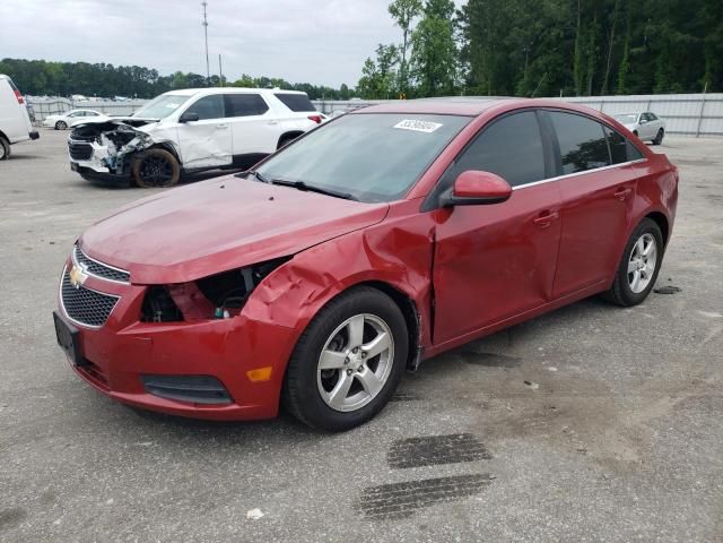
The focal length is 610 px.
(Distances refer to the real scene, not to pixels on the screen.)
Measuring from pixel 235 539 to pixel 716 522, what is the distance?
1890 mm

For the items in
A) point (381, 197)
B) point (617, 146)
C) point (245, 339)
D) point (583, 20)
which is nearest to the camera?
point (245, 339)

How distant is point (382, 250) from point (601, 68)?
74.6 m

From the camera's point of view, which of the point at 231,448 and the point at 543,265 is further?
the point at 543,265

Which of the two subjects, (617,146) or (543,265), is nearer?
(543,265)

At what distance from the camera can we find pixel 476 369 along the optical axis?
380cm

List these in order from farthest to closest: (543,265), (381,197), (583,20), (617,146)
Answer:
(583,20) > (617,146) > (543,265) > (381,197)

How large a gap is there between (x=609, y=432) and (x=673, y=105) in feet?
121

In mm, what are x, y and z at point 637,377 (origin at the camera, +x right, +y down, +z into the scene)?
(1678, 642, 3713)

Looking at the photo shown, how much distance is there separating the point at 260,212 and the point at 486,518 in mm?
1796

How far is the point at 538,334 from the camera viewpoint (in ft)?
14.4

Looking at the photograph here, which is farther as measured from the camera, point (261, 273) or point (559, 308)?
point (559, 308)

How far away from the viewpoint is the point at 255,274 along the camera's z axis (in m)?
2.80

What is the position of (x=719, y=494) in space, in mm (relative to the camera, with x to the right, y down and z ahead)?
(1517, 947, 2594)

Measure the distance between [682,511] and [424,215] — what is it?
176 cm

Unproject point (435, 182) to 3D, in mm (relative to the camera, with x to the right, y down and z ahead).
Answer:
(399, -478, 3297)

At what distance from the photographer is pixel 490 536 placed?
233 centimetres

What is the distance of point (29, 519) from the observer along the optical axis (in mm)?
2418

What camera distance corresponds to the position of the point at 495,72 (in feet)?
258

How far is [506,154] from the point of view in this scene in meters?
3.74

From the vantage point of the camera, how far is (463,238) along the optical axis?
3.35 meters

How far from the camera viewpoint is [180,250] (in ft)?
9.15

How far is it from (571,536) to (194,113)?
421 inches
